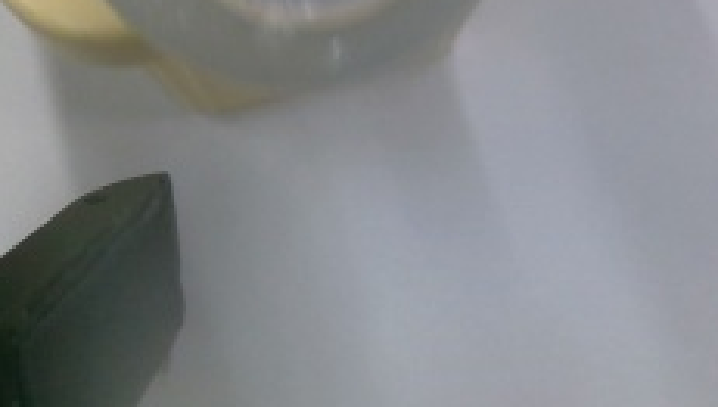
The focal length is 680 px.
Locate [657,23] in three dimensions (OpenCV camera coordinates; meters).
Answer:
(0.157, -0.094, 0.335)

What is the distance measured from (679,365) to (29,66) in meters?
0.336

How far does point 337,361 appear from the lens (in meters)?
0.310

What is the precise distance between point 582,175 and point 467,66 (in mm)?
78

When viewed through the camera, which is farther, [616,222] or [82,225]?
[616,222]

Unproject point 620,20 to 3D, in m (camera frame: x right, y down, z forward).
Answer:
(0.136, -0.096, 0.336)

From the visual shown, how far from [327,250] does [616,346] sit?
0.143 meters

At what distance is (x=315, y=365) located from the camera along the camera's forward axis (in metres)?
0.310

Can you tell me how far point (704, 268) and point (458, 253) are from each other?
12.2 centimetres

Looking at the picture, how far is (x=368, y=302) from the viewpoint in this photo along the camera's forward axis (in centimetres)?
31.4

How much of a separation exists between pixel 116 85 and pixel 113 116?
15 mm

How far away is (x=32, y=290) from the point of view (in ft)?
0.228

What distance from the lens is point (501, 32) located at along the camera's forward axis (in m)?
0.334

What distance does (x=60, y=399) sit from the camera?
0.070 m

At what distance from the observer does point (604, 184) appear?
0.323 meters

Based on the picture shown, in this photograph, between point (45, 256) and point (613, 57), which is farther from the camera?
point (613, 57)

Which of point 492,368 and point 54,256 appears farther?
point 492,368

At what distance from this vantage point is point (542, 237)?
1.048 feet

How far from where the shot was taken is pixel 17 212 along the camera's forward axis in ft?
1.040

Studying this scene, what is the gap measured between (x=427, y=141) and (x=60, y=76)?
0.175 metres

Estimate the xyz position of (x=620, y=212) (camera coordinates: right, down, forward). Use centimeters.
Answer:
(12.8, 0.5, 32.2)
